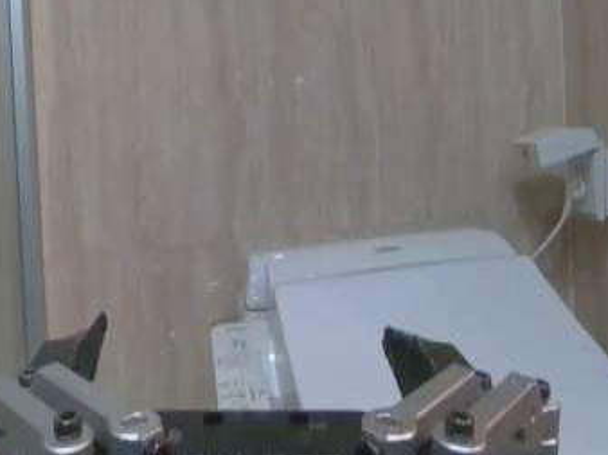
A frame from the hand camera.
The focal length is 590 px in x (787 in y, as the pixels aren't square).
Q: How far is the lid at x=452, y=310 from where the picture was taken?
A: Maybe 33 inches.
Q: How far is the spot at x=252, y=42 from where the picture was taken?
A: Maybe 46 inches.
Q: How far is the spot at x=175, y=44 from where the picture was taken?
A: Maybe 45 inches.
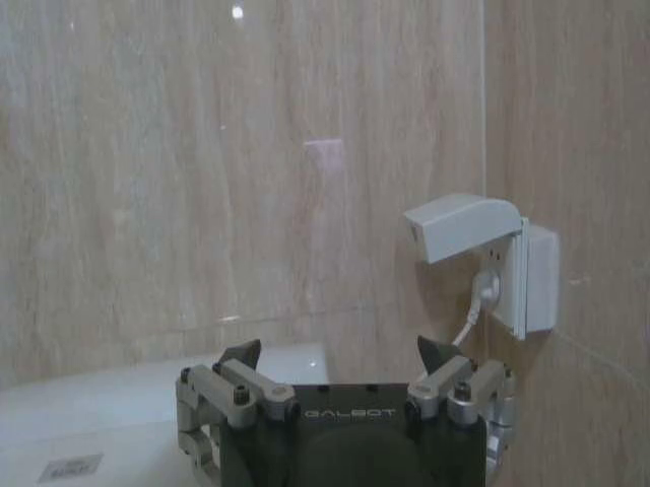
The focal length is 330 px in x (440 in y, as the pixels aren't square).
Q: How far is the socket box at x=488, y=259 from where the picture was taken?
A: Maybe 16 inches.
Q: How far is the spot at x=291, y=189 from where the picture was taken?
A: Maybe 17 inches.
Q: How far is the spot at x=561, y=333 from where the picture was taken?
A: Maybe 14 inches.
